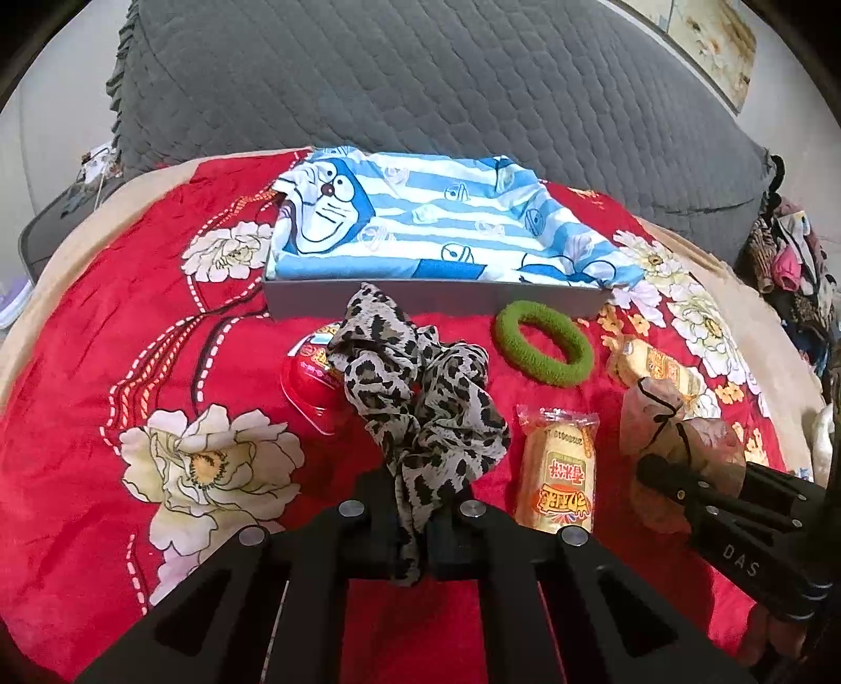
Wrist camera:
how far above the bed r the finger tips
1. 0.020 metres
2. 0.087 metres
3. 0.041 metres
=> 3.
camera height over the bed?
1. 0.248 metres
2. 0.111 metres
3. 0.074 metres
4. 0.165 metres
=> 4.
